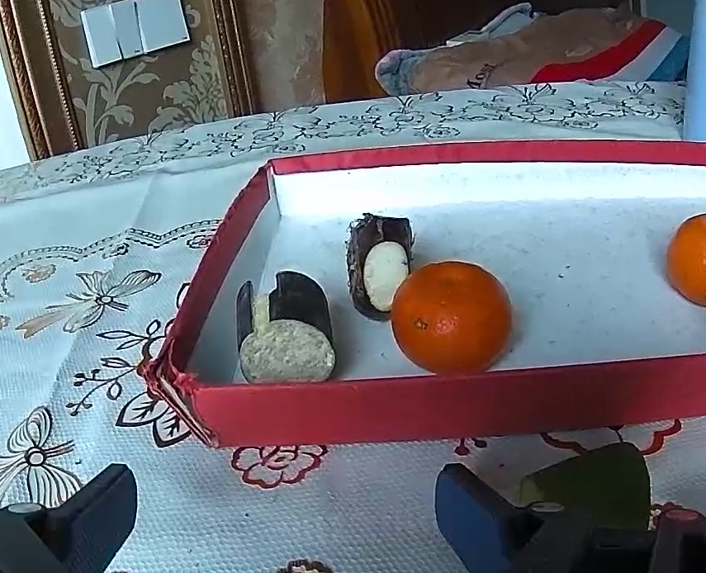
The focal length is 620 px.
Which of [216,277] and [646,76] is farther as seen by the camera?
[646,76]

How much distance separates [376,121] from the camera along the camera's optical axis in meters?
0.521

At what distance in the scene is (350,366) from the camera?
22.6 centimetres

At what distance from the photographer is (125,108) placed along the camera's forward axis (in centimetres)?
86.2

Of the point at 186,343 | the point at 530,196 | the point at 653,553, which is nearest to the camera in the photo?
the point at 653,553

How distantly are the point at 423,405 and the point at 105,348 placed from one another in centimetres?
14.9

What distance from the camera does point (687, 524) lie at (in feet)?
0.275

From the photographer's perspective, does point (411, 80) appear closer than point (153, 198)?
No

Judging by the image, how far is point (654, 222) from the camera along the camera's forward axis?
1.009 ft

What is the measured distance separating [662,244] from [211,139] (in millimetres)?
383

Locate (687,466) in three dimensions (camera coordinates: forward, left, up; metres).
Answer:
(0.170, -0.107, -0.054)

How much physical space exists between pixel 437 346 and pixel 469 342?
0.011m

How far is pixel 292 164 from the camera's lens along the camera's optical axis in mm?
335

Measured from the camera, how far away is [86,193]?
0.434m

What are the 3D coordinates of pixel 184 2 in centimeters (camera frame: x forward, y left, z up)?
(88.9, 25.7, 45.8)

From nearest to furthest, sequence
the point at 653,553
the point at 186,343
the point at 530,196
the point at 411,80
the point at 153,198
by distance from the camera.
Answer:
1. the point at 653,553
2. the point at 186,343
3. the point at 530,196
4. the point at 153,198
5. the point at 411,80

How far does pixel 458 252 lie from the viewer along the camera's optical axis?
0.297 m

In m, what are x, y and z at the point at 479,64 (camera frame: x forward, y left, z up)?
(1.035, -0.229, 0.392)

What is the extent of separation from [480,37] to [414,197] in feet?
3.747

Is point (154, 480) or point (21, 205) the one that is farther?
point (21, 205)

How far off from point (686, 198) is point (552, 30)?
1.202 m

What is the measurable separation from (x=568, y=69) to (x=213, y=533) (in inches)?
44.71

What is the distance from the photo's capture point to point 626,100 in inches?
21.29
